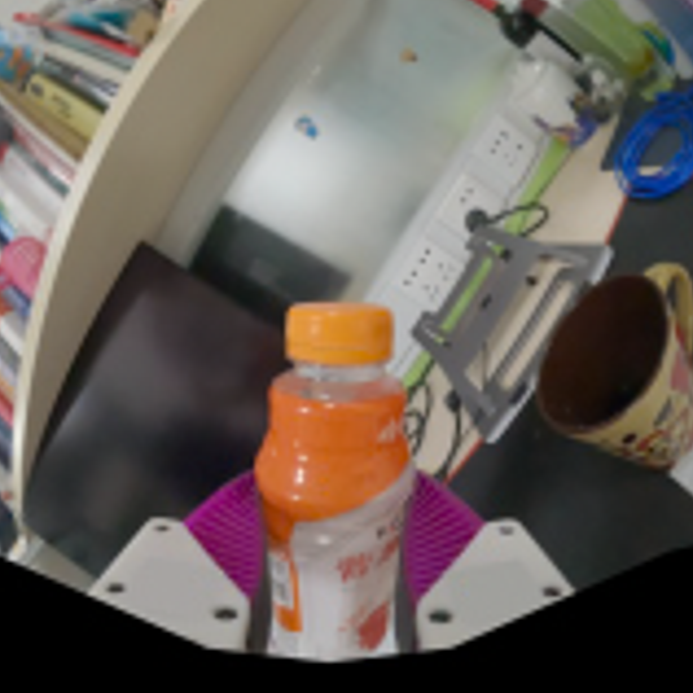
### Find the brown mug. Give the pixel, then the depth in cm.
(620, 361), 19.4 cm

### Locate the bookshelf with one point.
(24, 221)

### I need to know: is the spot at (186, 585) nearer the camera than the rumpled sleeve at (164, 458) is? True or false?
The camera can't see the rumpled sleeve from here.

